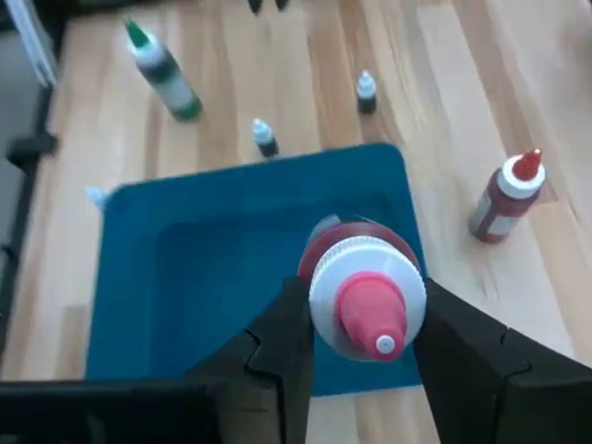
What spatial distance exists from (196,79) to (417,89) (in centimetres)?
25.7

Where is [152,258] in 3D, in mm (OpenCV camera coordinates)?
(-138, 35, 396)

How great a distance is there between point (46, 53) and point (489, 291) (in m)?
0.579

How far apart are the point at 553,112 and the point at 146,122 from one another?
1.432ft

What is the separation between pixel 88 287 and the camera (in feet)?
1.318

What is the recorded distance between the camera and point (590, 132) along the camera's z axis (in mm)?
362

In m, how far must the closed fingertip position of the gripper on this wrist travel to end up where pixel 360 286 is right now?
0.023

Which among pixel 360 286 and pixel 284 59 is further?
pixel 284 59

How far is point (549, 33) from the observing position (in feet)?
1.360

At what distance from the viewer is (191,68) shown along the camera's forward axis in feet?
1.624

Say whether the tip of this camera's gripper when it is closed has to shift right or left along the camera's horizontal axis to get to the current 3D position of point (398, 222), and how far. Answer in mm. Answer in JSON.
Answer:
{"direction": "right", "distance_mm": 75}

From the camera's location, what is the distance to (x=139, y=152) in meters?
0.458

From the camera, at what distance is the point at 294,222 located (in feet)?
1.265

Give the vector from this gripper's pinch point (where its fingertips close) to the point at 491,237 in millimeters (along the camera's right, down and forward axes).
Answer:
(147, -6, 219)

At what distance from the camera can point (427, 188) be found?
0.373m

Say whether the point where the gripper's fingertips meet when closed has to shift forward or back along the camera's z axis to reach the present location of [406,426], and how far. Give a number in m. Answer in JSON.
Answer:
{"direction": "forward", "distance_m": 0.192}

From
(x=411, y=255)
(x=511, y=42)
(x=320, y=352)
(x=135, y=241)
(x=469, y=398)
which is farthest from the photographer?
(x=511, y=42)

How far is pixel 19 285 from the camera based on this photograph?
41.8 cm

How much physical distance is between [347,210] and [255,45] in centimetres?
25.1

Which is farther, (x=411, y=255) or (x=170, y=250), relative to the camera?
(x=170, y=250)

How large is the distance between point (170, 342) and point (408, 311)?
31.9 cm

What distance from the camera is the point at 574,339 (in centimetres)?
29.8

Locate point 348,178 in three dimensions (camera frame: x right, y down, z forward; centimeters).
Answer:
(4.8, -3.9, 35.8)

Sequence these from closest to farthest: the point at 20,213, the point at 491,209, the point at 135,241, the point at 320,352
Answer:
1. the point at 491,209
2. the point at 320,352
3. the point at 135,241
4. the point at 20,213

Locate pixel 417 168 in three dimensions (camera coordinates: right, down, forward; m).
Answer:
(0.119, -0.052, 0.383)

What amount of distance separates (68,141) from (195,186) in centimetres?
22.7
